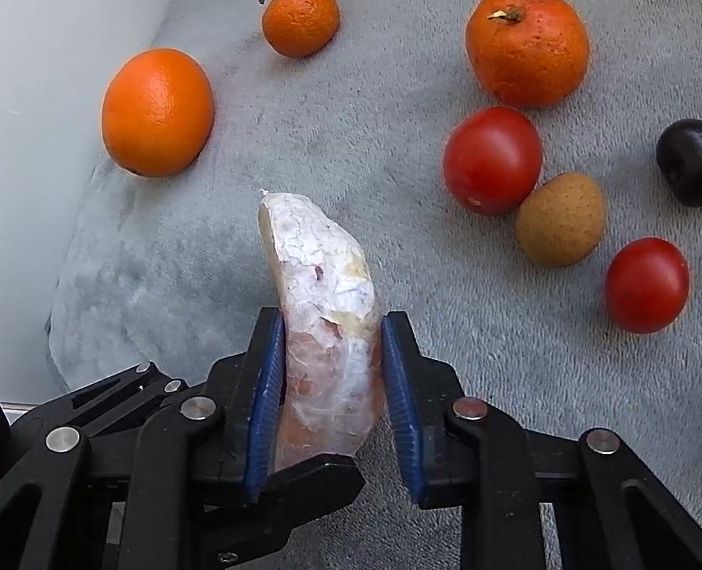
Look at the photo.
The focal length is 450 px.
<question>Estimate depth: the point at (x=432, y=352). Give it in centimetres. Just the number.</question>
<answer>14.1</answer>
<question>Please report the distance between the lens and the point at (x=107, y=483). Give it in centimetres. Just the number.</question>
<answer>6.5</answer>
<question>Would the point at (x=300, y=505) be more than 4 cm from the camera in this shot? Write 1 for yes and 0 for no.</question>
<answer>1</answer>
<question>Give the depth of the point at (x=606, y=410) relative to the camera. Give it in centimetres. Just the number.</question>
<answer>10.9</answer>
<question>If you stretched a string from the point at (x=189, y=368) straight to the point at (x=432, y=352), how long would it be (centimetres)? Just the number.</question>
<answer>12.1</answer>
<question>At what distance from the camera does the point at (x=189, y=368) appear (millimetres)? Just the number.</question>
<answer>203</answer>
